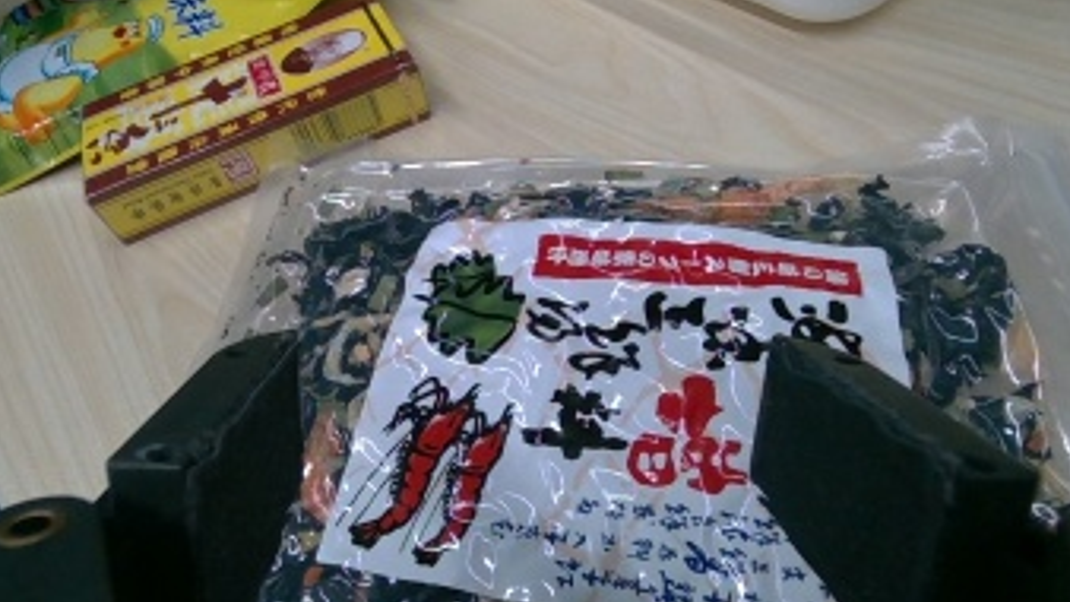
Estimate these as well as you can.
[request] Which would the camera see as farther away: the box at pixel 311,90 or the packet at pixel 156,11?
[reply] The packet.
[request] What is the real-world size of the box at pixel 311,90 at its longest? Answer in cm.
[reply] 11.7 cm.
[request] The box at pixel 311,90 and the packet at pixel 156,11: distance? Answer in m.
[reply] 0.112 m.
